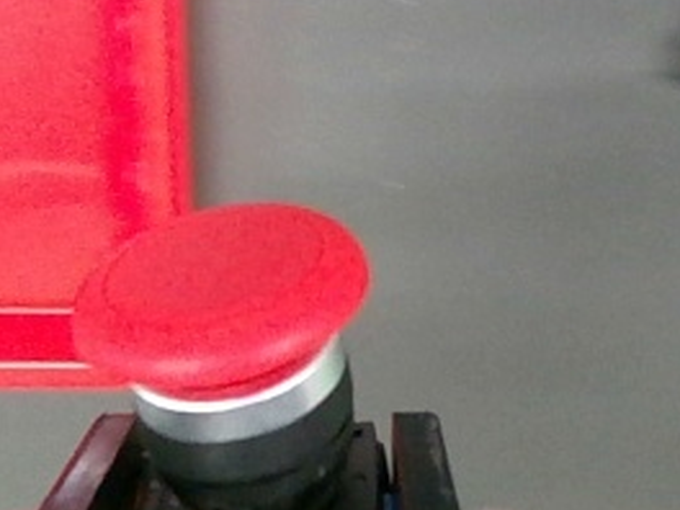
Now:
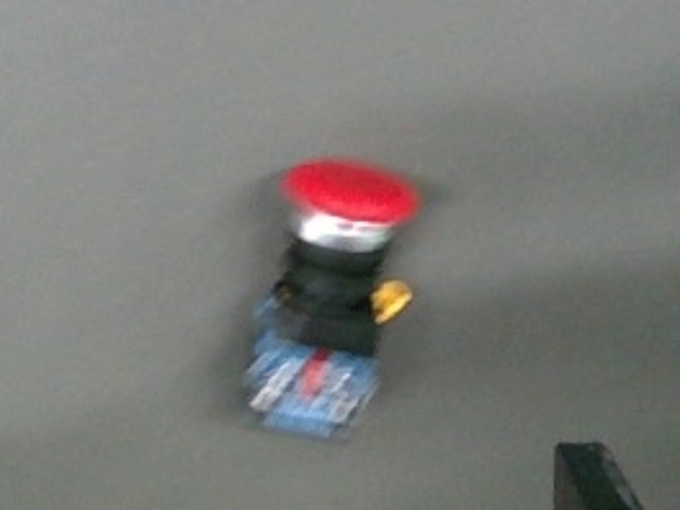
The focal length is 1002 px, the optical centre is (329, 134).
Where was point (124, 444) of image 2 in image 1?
[595, 87]
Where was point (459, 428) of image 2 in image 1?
out of view
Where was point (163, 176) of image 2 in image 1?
out of view
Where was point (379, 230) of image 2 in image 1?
out of view
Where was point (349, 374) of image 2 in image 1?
out of view
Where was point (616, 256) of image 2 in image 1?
out of view
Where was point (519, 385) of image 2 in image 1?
out of view
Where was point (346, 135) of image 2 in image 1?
out of view
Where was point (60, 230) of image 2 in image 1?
out of view
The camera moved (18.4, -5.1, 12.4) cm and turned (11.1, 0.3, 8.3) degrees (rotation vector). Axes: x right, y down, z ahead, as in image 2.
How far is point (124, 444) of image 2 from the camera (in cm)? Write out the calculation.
In image 1: (595, 87)
Lens distortion: small
Without the rotation = (595, 87) rotated by (-11.1, -0.3, -8.3) degrees = (595, 243)
Parallax in x = 595 - 124 = 471 px
Pixels from centre = 595 - 329 = 266 px
Depth = (focal length × move right - pixels from centre × move ahead) / parallax = (1002 × 18.4 - 266 × 12.4) / 471 = (18436.8 - 3298.4) / 471 = 15138.4 / 471 = 32.1 cm
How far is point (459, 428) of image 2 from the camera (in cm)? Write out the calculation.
In image 1: out of view, so can't triangulate
Depth by eye ≈ 32.5 cm
